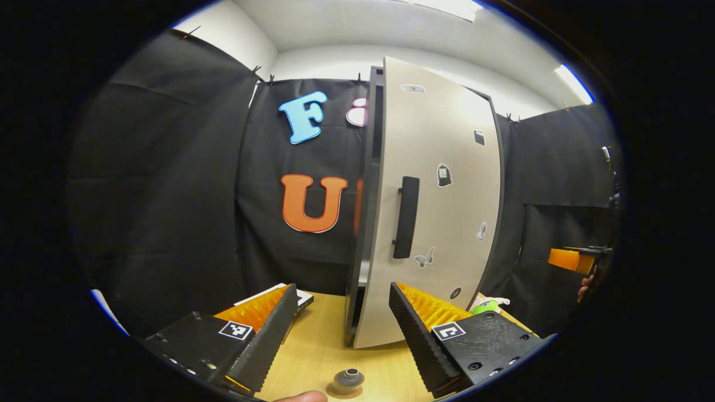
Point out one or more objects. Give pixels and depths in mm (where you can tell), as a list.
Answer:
- round brown coaster (334,394)
- wooden table (315,354)
- cabinet door (444,214): 344 mm
- black handle (406,217): 319 mm

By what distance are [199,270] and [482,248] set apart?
41.55 inches

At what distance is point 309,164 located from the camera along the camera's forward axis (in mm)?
849

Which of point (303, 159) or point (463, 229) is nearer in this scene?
point (463, 229)

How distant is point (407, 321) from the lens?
98mm

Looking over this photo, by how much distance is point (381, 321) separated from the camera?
33.0cm

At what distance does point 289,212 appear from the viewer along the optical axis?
2.686 feet

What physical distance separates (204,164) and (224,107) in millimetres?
339

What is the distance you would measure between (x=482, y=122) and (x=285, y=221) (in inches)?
33.94

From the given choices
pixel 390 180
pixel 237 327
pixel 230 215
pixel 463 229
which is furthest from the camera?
pixel 230 215

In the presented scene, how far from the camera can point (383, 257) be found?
0.32 meters

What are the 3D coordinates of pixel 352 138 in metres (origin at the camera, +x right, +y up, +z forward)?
(-0.020, 0.350, 0.871)

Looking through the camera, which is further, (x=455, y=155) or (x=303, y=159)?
(x=303, y=159)

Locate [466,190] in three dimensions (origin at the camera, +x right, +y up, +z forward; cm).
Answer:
(23.6, 2.7, 35.4)

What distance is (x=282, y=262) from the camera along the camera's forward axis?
2.628ft

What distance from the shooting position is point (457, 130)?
1.124 feet

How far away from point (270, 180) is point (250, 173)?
12.0 centimetres

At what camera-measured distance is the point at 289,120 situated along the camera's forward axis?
2.807ft
